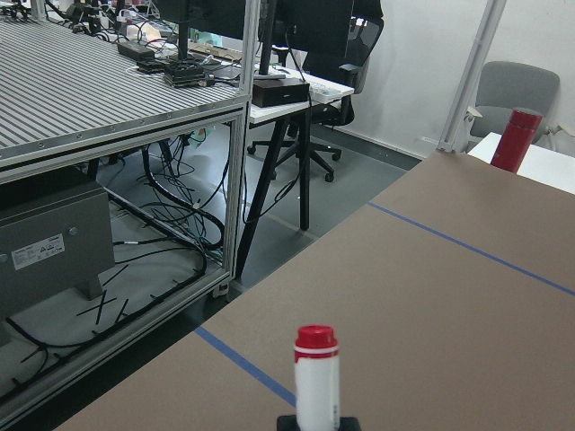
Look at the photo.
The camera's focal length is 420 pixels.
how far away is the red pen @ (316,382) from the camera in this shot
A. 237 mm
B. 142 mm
B
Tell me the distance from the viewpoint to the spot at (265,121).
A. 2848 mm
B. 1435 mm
B
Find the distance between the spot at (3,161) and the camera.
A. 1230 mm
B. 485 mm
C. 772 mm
C
